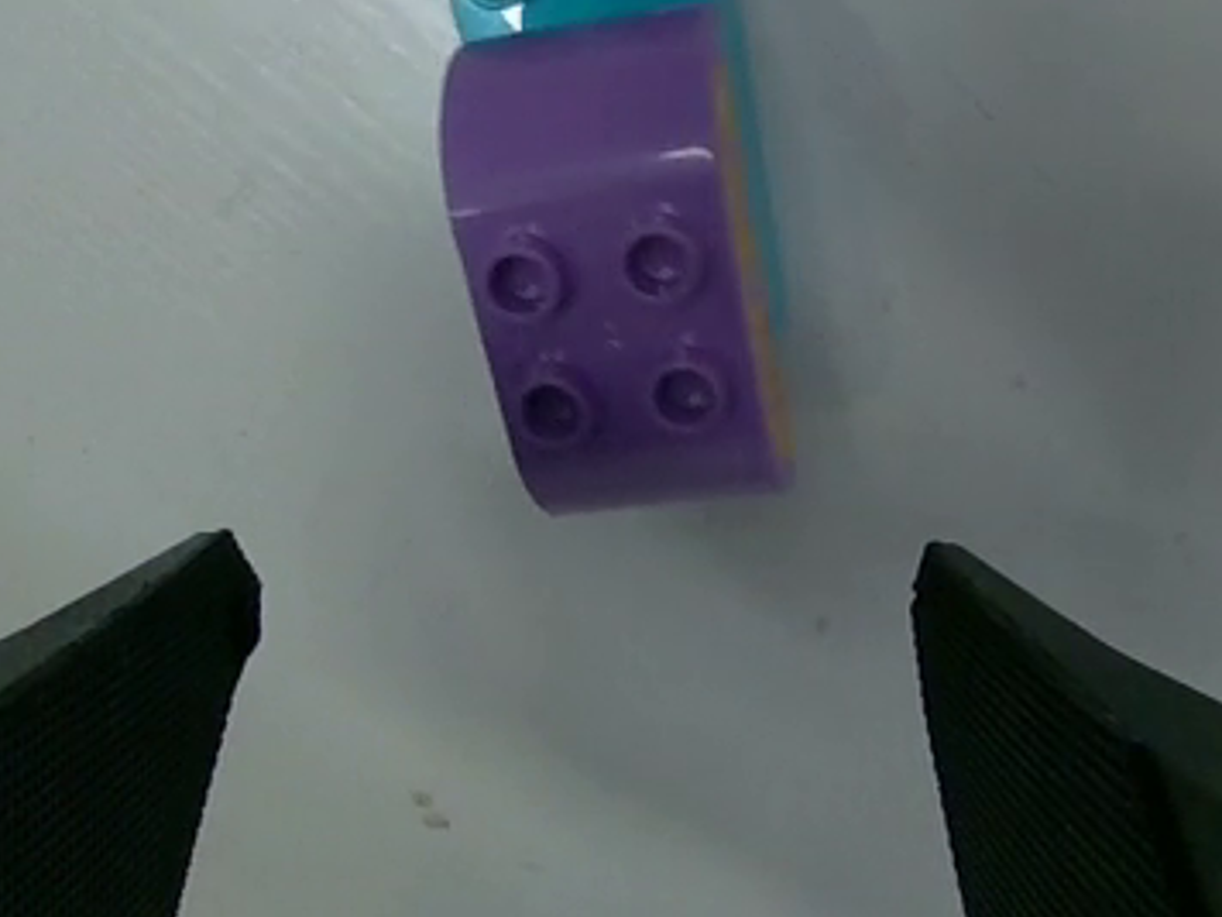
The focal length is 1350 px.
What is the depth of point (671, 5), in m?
0.15
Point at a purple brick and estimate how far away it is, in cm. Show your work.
Location: (588, 145)
Edge pixels: (571, 30), (647, 501)
Apparent size = sqrt((647 - 571)^2 + (501 - 30)^2) = 477 px
Actual size: about 5.6 cm
Distance = focal length * actual size / apparent size = 1350 * 5.6 / 477 = 15.8 cm
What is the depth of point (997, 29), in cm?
16.8
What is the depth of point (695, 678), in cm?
21.9
